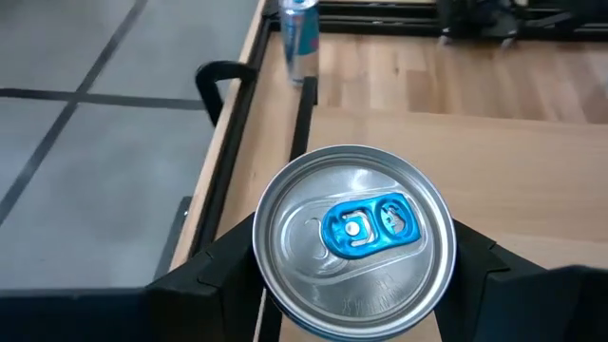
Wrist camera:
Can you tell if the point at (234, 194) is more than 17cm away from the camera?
Yes
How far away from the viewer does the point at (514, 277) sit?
Around 5.3cm
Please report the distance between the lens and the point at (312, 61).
Around 46.3cm
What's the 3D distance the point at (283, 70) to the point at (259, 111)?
Around 9.7cm
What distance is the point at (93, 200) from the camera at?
Around 138.4cm
